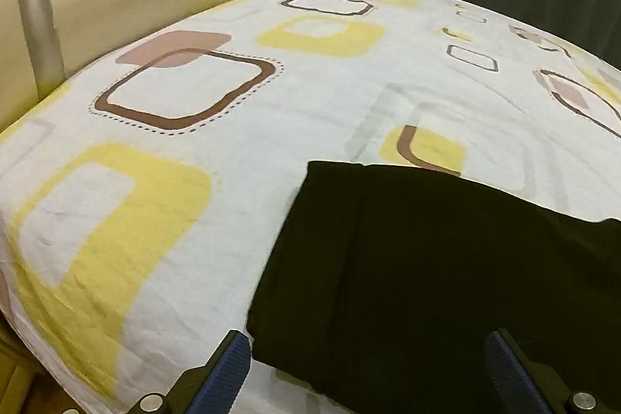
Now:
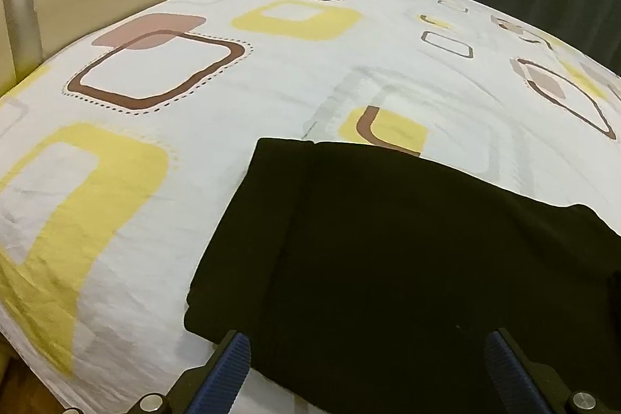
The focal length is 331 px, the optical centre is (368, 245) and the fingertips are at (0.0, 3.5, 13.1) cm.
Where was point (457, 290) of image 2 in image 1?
[505, 308]
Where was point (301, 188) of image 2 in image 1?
[353, 212]
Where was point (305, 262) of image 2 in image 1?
[363, 287]
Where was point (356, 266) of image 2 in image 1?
[411, 289]
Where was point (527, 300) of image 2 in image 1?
[567, 313]
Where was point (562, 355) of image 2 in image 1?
[594, 363]
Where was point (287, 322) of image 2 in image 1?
[347, 345]
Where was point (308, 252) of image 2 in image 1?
[364, 277]
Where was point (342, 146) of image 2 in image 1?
[390, 168]
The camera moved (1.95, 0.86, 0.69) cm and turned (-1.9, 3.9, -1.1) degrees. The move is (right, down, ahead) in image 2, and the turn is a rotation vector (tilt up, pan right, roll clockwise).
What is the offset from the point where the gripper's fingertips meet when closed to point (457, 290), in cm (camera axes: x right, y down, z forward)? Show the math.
In image 1: (505, 308)
Lens distortion: too large to triangulate
Estimated depth ≈ 20.5 cm
Right of the camera ≈ 5.7 cm
Down from the camera ≈ 2.9 cm
Offset = (right, down, depth) - fingertips = (5.7, 2.9, 20.5) - (0.0, 3.5, 13.1) = (5.7, -0.6, 7.4) cm
Would the fingertips close on that exact spot? no
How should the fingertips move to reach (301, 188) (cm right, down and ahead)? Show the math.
In image 1: (353, 212)
Lens distortion: small
Corrected for the turn = (353, 212) rotated by (1.9, -3.9, 1.1) degrees = (331, 200)
Disparity in x = 331 - 301 = 30 px
Pixels from centre = 331 - 368 = -37 px
Depth = (focal length · move right - pixels from centre · move ahead) / disparity = (331 · 1.95 - (-37) · 0.69) / 30 = (645.45 - (-25.53)) / 30 = 670.98 / 30 = 22.4 cm
Right of the camera ≈ -4.6 cm
Down from the camera ≈ -4.0 cm
Offset = (right, down, depth) - fingertips = (-4.6, -4.0, 22.4) - (0.0, 3.5, 13.1) = (-4.6, -7.5, 9.3) cm
Would the fingertips close on that exact spot? no
